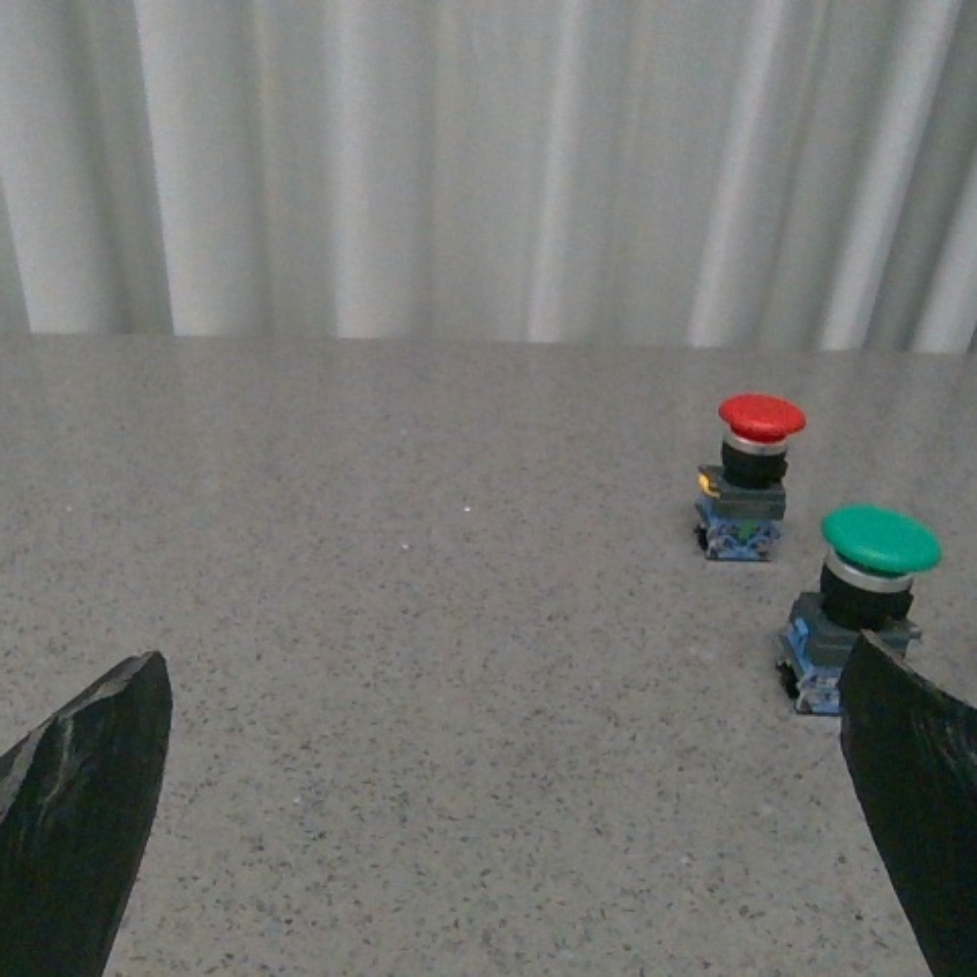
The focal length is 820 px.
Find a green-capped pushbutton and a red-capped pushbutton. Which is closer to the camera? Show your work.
Green-capped pushbutton: at (880, 540), depth ≈ 27.9 cm
Red-capped pushbutton: at (764, 418), depth ≈ 36.7 cm
Depths: 27.9 < 36.7
Closer to the camera: green-capped pushbutton
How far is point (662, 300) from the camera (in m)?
0.688
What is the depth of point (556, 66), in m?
0.597
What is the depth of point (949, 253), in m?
0.665
